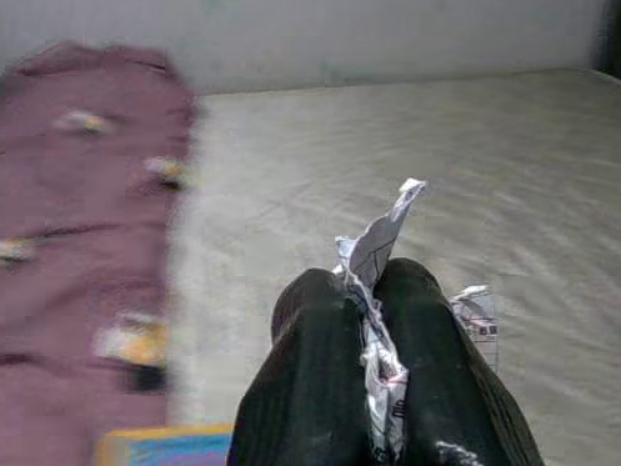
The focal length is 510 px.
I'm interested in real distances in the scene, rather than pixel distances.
Can you measure pixel x=1, y=286 to pixel x=116, y=339? No need to be exact. Measured point to point, pixel x=1, y=286 and pixel x=116, y=339 are 187 mm apart.
Find the real distance, not the image one, between pixel x=562, y=170 and pixel x=535, y=166. No need to be exact. The segment joining pixel x=562, y=170 and pixel x=535, y=166 has a length of 48 mm.
What distance is pixel x=209, y=385 from the camera at? No need to be exact. The distance between the camera and pixel x=209, y=385 comes out to 519 mm.
